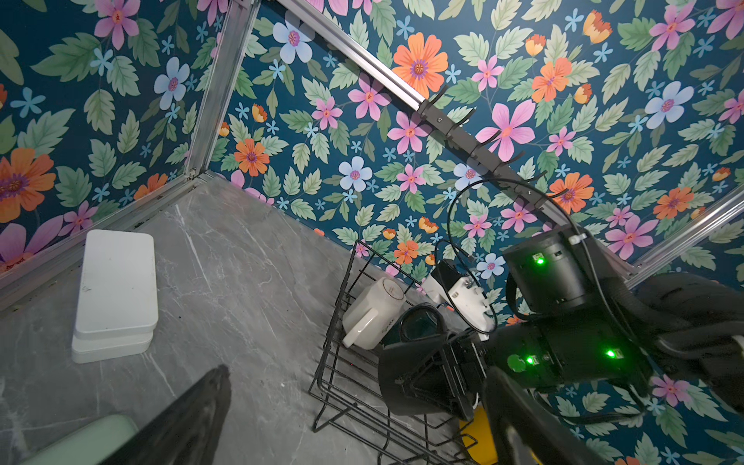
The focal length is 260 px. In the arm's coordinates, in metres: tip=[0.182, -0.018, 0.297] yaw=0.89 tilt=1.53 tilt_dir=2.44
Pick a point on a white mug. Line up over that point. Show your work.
White mug: at (373, 314)
Spot straight below the gripper: below the image
Error right in the image ≈ 0.151 m
Error up in the image ≈ 0.264 m
Image right, in the arm's axes = (cos(yaw), sin(yaw)) = (cos(0.89), sin(0.89)) = (0.629, 0.777)
Image up, in the arm's axes = (-sin(yaw), cos(yaw)) = (-0.777, 0.629)
Move = error right · image right + error up · image up = 0.151 · (0.629, 0.777) + 0.264 · (-0.777, 0.629) = (-0.110, 0.283) m
Target = tip + move = (0.182, -0.018) + (-0.110, 0.283) = (0.072, 0.265) m
Distance to move = √((-0.110)² + 0.283²) = 0.304 m
Lined up already (within 0.02 m)? 0.304 ≥ 0.02, so no
